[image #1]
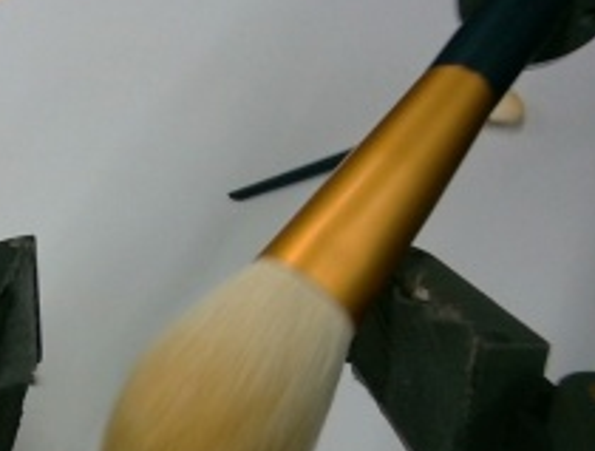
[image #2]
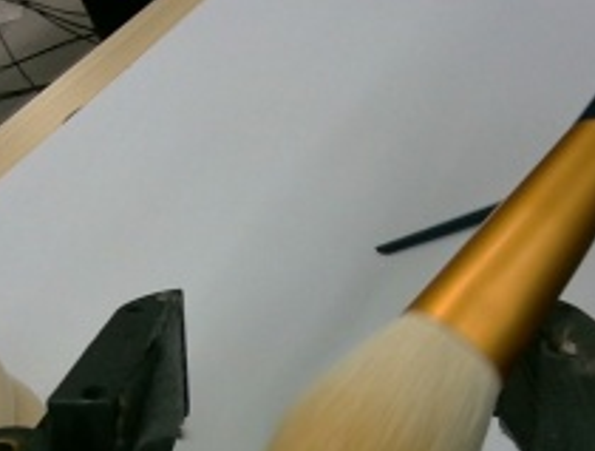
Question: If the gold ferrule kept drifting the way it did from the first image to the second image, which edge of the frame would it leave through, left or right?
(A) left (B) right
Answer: (B) right

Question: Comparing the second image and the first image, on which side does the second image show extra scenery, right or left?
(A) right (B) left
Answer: (B) left

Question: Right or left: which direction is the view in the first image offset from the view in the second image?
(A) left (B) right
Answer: (B) right

